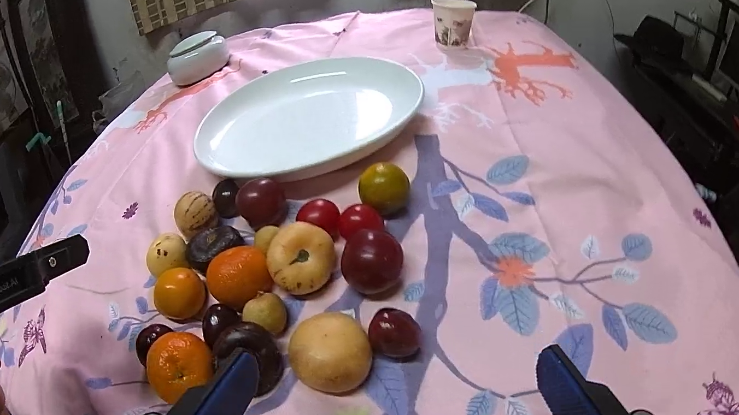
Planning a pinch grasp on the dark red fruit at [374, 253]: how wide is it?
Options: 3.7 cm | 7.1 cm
3.7 cm
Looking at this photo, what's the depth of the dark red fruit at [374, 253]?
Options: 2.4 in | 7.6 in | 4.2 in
7.6 in
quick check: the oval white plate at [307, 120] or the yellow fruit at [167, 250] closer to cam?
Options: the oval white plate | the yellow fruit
the yellow fruit
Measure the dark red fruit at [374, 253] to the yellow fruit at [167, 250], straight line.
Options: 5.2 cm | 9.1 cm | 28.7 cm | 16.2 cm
16.2 cm
